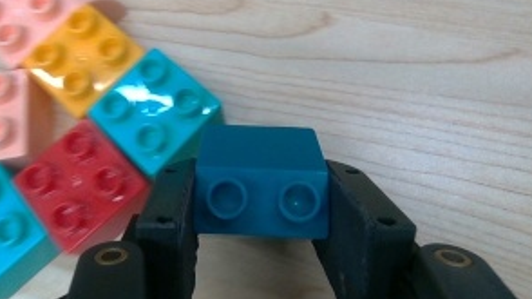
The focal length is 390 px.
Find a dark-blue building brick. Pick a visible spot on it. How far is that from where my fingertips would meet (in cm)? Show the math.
Where the fingertips would meet: at (249, 198), depth ≈ 11.2 cm
Dark-blue building brick: at (263, 180), depth ≈ 9.2 cm
Forward = object depth - fingertip depth = 9.2 - 11.2 = -2.0 cm
Right of the fingertips ≈ 0.2 cm
Down from the fingertips ≈ -0.5 cm
Straight-line distance = sqrt(forward^2 + right^2 + down^2) = sqrt((-2.0)^2 + 0.2^2 + (-0.5)^2) = 2.1 cm
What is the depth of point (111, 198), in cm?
11.9
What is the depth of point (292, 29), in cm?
14.7
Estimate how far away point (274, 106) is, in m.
0.140
